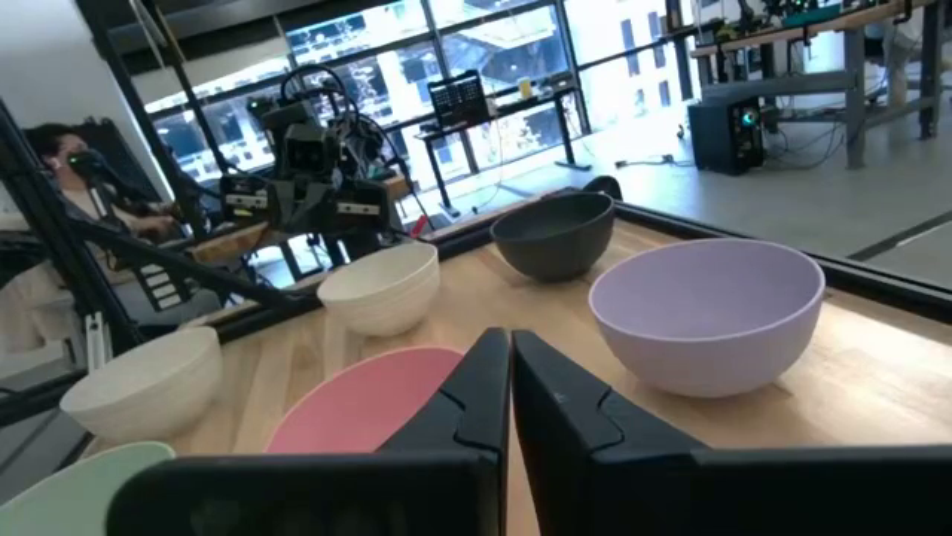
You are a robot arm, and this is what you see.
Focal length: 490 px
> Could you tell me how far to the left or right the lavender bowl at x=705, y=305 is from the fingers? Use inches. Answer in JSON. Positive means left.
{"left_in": -7.2}
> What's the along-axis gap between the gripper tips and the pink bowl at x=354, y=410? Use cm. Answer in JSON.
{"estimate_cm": 22.2}
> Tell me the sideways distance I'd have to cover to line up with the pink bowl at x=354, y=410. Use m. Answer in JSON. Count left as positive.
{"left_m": 0.105}
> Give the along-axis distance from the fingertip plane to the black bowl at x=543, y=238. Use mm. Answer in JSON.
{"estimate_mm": 408}
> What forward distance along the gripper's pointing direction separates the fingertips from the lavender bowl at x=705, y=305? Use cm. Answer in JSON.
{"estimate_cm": 27.3}
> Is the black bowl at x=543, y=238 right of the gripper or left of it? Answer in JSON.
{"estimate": "right"}
